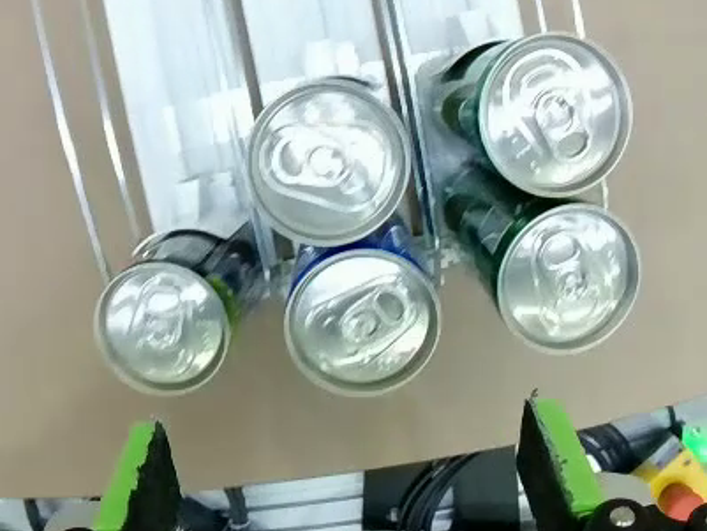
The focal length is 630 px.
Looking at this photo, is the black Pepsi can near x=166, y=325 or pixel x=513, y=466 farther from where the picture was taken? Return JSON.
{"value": "pixel x=513, y=466"}
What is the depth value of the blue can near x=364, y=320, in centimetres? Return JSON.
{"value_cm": 21.1}
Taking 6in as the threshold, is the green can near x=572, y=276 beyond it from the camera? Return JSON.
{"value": true}
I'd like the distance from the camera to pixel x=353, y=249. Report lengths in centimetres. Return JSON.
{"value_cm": 20.6}
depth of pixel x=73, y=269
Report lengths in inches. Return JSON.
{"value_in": 13.9}
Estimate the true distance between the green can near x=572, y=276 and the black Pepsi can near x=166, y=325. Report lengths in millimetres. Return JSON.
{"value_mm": 146}
